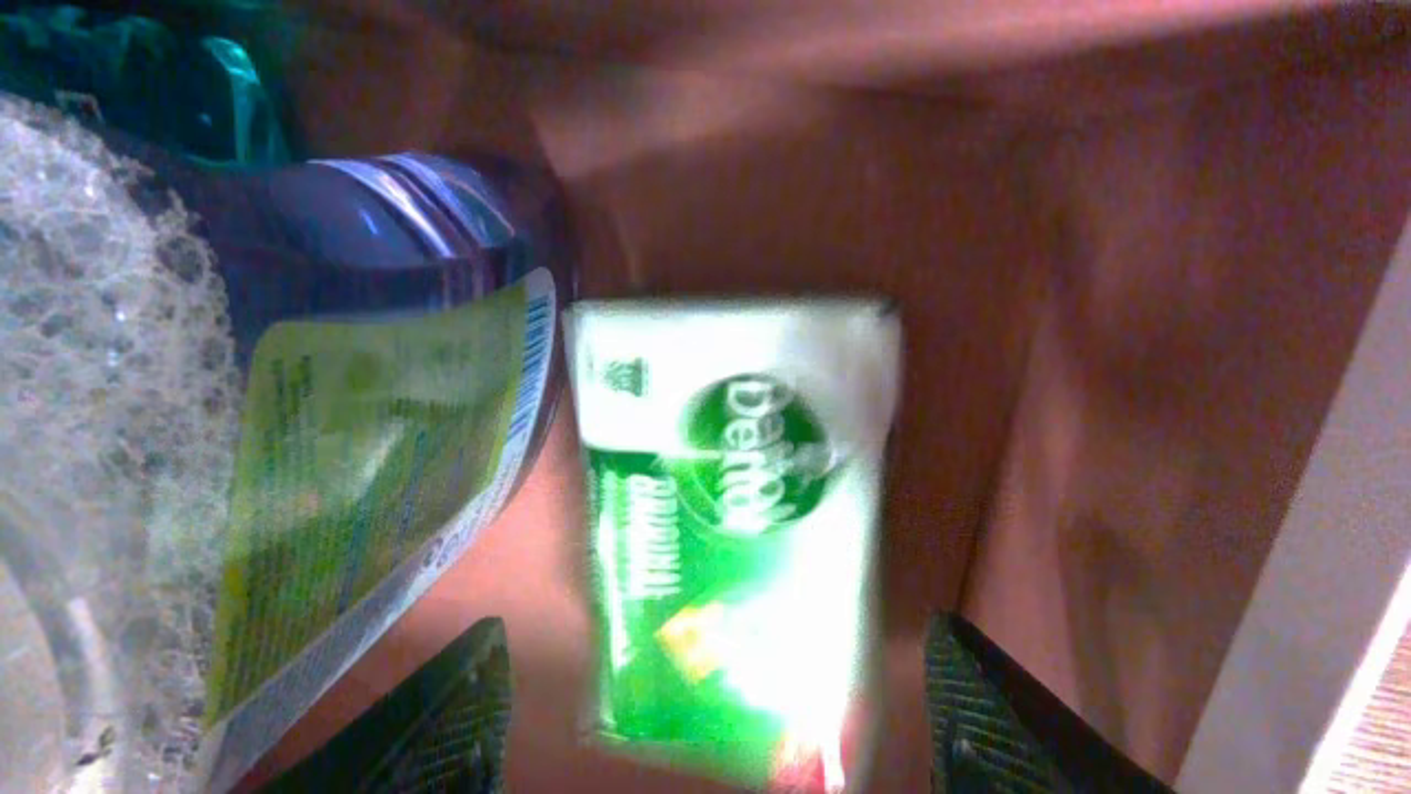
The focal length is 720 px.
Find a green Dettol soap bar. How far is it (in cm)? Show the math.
Location: (733, 389)
Endpoints: (589, 545), (874, 545)
Span in pixels = 874 - 589 = 285 px
Actual span ≈ 5.1 cm
Depth = focal length * actual span / span in pixels = 720 * 5.1 / 285 = 12.9 cm
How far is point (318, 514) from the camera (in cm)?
7.2
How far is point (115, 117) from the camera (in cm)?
11.3
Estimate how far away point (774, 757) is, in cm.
13.3
